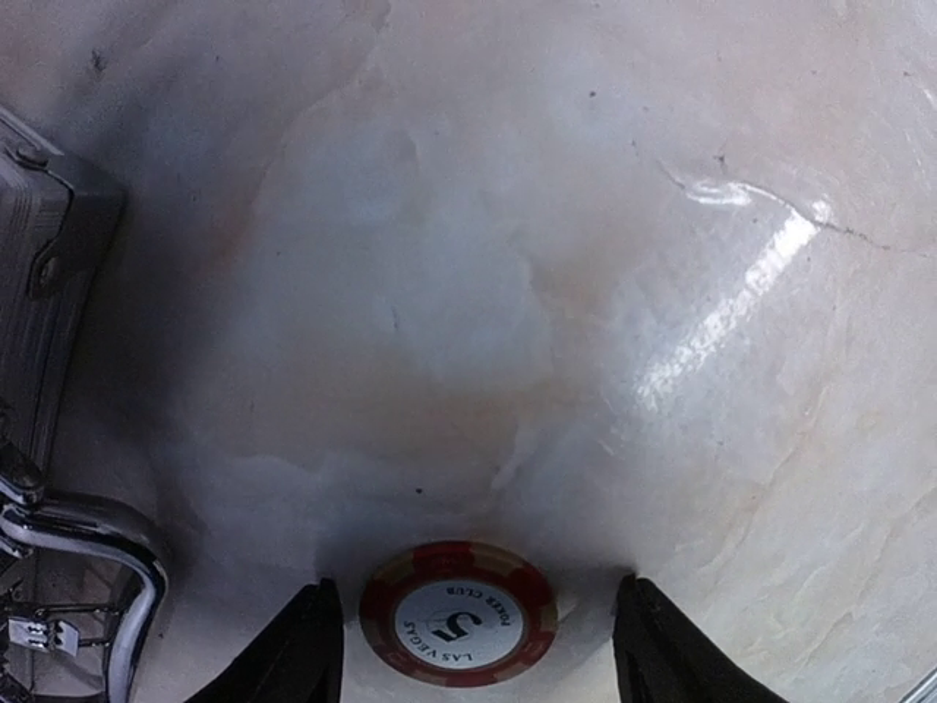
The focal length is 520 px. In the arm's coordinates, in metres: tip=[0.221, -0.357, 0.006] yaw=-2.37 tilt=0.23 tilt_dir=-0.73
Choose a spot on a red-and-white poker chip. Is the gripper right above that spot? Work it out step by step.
Red-and-white poker chip: at (457, 614)
Going straight down, the gripper lands at: (476, 608)
Offset right in the image ≈ -0.004 m
Offset up in the image ≈ -0.002 m
Image right, in the arm's axes = (cos(yaw), sin(yaw)) = (cos(-2.37), sin(-2.37)) = (-0.717, -0.697)
Image up, in the arm's axes = (-sin(yaw), cos(yaw)) = (0.697, -0.717)
Move = offset right × image right + offset up × image up = -0.004 × (-0.717, -0.697) + (-0.002) × (0.697, -0.717) = (0.001, 0.004) m
Goal = tip + move = (0.221, -0.357) + (0.001, 0.004) = (0.222, -0.353) m
Length of the move = √(0.001² + 0.004²) = 0.004 m
Lined up (within 0.02 m)? 0.004 < 0.02, so yes
